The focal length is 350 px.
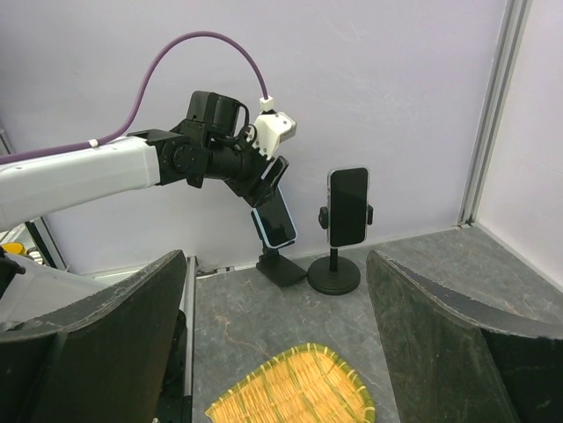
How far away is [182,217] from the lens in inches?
30.89

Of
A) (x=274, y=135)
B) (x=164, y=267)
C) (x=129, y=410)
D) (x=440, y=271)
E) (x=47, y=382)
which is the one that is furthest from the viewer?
(x=440, y=271)

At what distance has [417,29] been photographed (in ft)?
2.223

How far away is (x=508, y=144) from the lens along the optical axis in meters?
0.771

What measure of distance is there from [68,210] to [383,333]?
2.546 ft

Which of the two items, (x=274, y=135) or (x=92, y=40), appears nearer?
(x=274, y=135)

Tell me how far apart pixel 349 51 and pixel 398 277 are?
0.664 meters

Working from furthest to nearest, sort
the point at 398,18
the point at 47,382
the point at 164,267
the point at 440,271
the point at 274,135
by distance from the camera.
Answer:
1. the point at 440,271
2. the point at 398,18
3. the point at 274,135
4. the point at 164,267
5. the point at 47,382

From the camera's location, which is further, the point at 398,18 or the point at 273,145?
the point at 398,18

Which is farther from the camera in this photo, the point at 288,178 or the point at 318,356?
the point at 288,178

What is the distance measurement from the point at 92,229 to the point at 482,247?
34.94 inches

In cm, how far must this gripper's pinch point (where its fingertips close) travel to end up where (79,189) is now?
30.0

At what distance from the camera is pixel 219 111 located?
478 mm

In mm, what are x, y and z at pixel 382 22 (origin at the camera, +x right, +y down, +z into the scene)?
(198, -367, 659)

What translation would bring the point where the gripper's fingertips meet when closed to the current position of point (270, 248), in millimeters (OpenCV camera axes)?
(-18, 58, 593)

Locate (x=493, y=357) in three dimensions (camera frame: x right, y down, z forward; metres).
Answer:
(0.039, 0.026, 0.062)

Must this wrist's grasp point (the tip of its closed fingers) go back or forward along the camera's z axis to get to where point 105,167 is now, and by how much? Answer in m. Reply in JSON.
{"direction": "forward", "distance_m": 0.224}

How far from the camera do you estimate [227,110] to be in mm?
482

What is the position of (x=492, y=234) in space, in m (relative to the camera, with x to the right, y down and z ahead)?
(0.518, 0.055, 0.830)

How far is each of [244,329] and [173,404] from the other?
17.2 centimetres

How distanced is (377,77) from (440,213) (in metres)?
0.420

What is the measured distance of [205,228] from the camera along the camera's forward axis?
812 mm

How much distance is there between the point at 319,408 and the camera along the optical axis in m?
0.492

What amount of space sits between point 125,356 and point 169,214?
716mm

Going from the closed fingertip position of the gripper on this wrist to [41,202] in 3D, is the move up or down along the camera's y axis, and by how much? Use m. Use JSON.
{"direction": "up", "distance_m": 0.030}

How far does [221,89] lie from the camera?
2.184ft

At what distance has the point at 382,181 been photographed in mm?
837
